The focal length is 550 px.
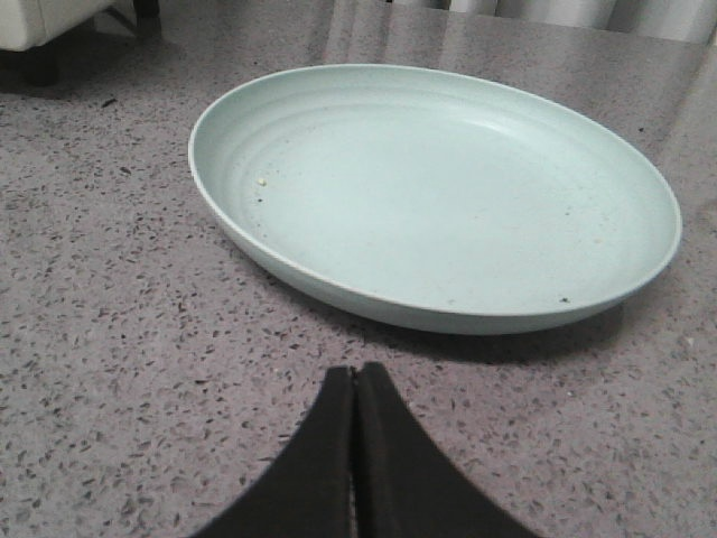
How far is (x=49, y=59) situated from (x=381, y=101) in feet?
0.599

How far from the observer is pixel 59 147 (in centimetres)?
26.0

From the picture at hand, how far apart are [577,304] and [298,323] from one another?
0.090 m

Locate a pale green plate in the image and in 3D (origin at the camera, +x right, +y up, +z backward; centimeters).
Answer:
(436, 192), at (3.5, 3.1, -25.9)

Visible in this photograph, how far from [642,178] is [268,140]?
0.572 feet

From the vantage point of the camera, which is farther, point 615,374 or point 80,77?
point 80,77

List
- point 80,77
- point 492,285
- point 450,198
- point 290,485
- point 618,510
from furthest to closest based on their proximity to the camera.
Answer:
point 80,77
point 450,198
point 492,285
point 618,510
point 290,485

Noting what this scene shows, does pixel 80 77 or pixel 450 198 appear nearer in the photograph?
pixel 450 198

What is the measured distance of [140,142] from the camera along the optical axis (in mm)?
272

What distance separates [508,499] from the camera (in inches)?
5.73

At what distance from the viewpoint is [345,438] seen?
0.276 ft

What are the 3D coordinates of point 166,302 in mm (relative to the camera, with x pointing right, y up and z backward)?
(-67, -15, -189)

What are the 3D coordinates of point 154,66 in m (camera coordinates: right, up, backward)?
(-0.132, 0.121, -0.350)

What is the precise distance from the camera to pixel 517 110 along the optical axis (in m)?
0.302

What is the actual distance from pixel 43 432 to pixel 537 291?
0.167 metres

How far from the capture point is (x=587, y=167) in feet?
0.890

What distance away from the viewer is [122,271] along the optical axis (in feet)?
0.649

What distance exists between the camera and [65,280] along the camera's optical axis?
0.191 metres
